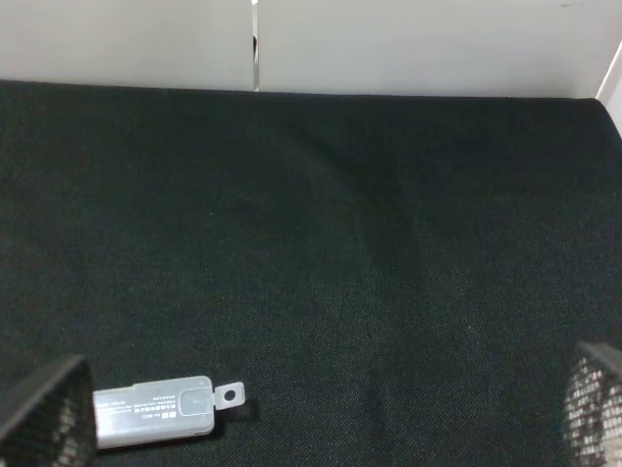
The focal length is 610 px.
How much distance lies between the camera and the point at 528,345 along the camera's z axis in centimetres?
44.8

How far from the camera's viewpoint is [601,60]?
658mm

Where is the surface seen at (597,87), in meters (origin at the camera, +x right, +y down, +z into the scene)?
(0.313, -0.160, 0.682)

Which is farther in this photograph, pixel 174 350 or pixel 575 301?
pixel 575 301

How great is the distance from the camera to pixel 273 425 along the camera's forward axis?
0.393 m

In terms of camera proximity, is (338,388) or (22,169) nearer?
(338,388)

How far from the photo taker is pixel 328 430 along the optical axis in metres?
0.393

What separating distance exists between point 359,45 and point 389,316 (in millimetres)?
307

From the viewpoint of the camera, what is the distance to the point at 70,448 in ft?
0.315

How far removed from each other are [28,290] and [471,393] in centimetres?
32.8

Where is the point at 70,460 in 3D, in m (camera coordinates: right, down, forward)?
(-0.038, 0.035, 0.097)

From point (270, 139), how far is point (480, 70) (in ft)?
0.794

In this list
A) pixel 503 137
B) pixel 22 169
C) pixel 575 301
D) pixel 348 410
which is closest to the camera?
pixel 348 410

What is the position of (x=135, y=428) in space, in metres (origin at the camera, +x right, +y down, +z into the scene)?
(-0.107, 0.118, 0.373)

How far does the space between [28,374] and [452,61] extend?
1.626 feet

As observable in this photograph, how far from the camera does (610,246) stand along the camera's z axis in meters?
0.523

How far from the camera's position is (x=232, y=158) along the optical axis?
57.7 cm

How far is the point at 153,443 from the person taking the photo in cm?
38.1

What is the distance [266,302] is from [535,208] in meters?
0.259

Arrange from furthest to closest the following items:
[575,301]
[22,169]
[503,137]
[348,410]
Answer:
1. [503,137]
2. [22,169]
3. [575,301]
4. [348,410]

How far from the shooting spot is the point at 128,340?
433 mm

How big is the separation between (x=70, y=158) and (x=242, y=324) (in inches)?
9.68

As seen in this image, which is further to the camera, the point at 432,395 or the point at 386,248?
the point at 386,248
